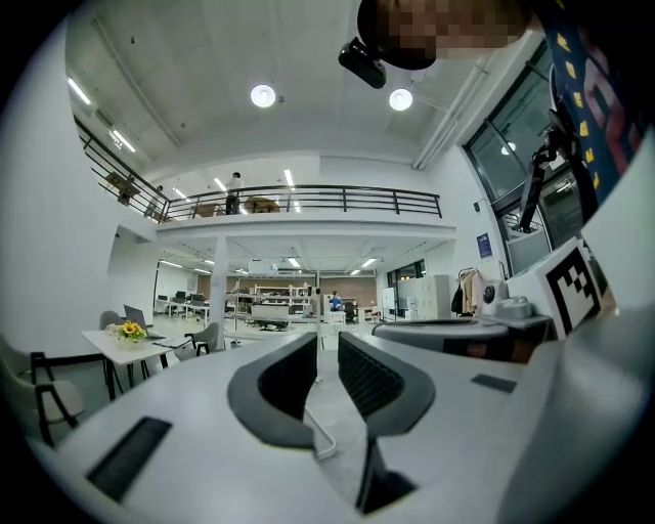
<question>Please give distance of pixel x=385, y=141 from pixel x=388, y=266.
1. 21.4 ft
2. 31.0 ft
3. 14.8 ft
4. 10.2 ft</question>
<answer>3. 14.8 ft</answer>
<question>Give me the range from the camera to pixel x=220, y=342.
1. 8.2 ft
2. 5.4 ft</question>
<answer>1. 8.2 ft</answer>
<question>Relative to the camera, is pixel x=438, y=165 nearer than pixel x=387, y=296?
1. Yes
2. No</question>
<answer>1. Yes</answer>
